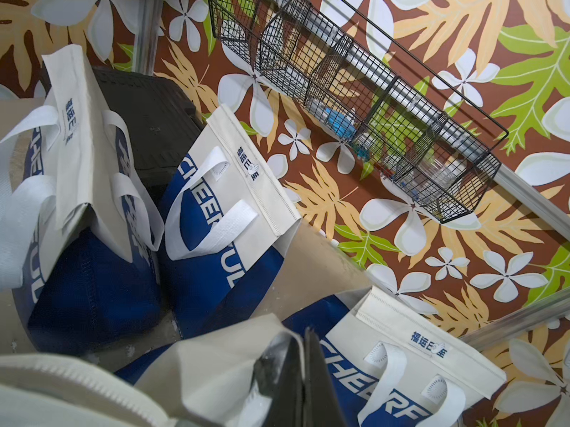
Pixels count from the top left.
Now determine: point column 24, row 215 or point column 553, row 398, which is farther from the camera?
Point column 553, row 398.
From the camera, how far is point column 539, row 120?
16.1 inches.
I'm checking: point column 296, row 16 further than 34 inches from the camera?
No.
Distance of point column 334, row 161 from the lens?
24.3 inches.
Find the distance between point column 361, row 206 and the camera.
25.1 inches.
Depth reading at point column 362, row 214?
25.4 inches.
Kindly provide the distance between point column 361, row 206 and point column 539, row 120.
14.7 inches.
